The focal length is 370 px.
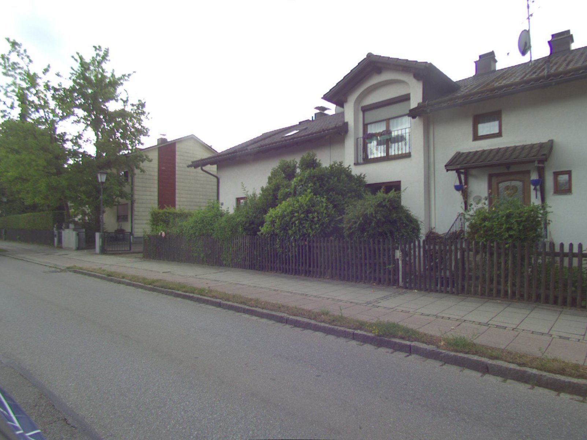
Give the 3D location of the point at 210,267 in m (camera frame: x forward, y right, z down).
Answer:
(12.03, -2.73, 1.52)

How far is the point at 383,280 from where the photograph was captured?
8539 mm

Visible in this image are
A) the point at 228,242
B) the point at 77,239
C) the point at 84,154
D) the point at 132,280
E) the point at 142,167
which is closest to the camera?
the point at 132,280

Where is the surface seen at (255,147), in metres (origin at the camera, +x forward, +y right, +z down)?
(17.17, -1.76, -3.30)

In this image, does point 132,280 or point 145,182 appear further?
point 145,182

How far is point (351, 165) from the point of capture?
13.4 meters

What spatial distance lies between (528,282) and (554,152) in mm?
5013

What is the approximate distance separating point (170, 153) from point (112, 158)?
582 cm

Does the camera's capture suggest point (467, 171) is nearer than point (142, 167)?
Yes

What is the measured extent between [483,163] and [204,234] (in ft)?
29.1

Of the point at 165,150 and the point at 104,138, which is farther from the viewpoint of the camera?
the point at 165,150

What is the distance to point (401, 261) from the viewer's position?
303 inches

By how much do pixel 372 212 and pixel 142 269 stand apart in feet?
26.3

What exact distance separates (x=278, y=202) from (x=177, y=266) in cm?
458

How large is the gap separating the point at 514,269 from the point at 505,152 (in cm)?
482

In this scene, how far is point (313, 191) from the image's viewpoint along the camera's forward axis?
10838mm

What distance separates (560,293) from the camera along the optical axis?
230 inches

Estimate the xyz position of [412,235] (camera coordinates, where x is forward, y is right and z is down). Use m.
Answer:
(8.50, 2.78, 0.36)

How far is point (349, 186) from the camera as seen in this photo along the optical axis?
11210 mm

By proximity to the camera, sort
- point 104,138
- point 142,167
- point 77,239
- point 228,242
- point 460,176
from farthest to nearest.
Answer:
point 142,167 > point 104,138 > point 77,239 > point 228,242 > point 460,176

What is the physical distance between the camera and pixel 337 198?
1094cm

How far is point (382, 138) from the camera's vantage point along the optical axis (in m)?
12.6

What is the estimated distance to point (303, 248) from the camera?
9.70 metres
